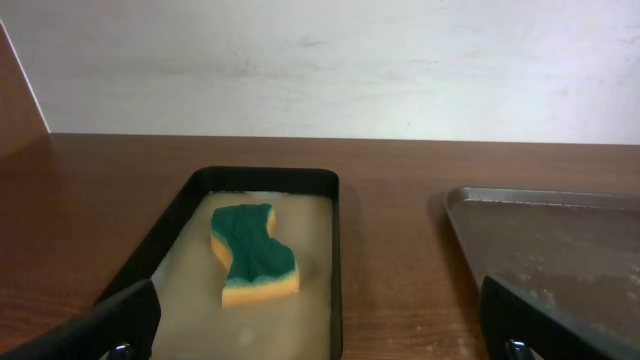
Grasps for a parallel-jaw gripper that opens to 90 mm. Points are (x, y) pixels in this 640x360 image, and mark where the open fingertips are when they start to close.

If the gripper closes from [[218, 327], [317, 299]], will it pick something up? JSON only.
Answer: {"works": false, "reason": "slips"}

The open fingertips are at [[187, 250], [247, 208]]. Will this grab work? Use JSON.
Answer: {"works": false, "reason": "slips"}

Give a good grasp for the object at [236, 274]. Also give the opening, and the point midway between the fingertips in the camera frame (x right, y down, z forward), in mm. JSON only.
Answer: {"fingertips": [[218, 269], [278, 223]], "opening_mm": 90, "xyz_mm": [-74, 68, 349]}

